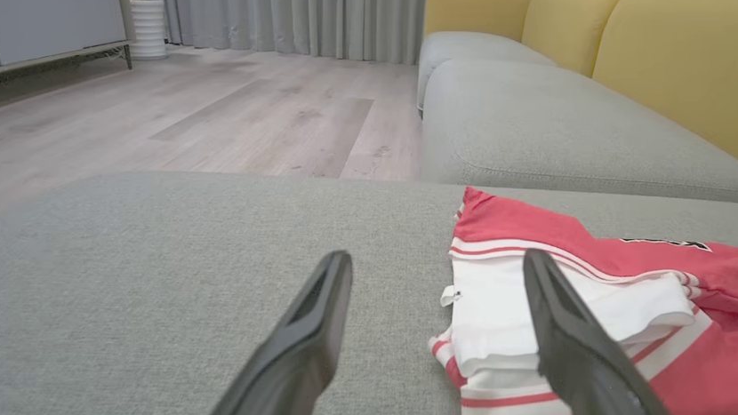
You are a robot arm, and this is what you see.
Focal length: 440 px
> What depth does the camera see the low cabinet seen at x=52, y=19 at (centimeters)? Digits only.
216
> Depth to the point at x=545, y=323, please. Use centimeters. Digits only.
8
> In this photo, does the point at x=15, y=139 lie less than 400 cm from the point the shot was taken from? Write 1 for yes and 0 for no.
1
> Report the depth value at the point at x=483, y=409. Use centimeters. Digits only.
18
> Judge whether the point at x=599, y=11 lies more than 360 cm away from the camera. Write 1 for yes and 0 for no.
0
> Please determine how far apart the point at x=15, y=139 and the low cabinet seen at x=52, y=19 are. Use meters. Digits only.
0.85
